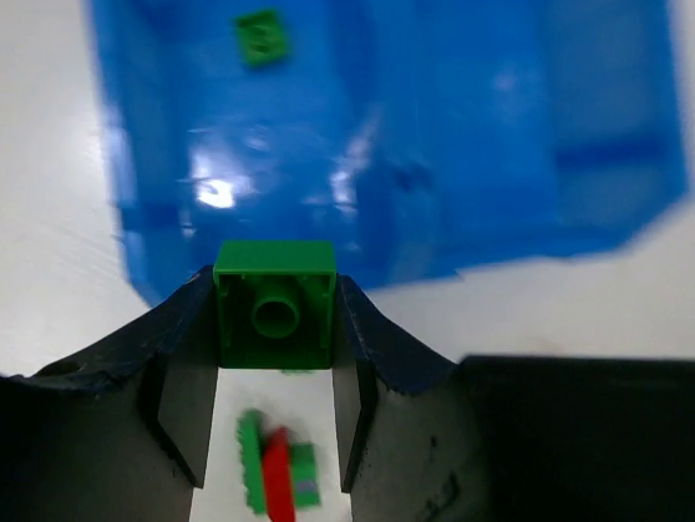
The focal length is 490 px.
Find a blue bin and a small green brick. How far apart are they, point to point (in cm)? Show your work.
Blue bin: pixel (466, 110), depth ≈ 36.0 cm
Small green brick: pixel (262, 33), depth ≈ 34.0 cm
Offset across the image ≈ 15.7 cm
Depth offset = 36.0 - 34.0 = 2.0 cm
Total distance = √(offset across the image² + depth offset²) = √(15.7² + 2.0²) = 15.8 cm
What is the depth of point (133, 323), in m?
0.100
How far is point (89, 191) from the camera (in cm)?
35.1
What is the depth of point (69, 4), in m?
0.345
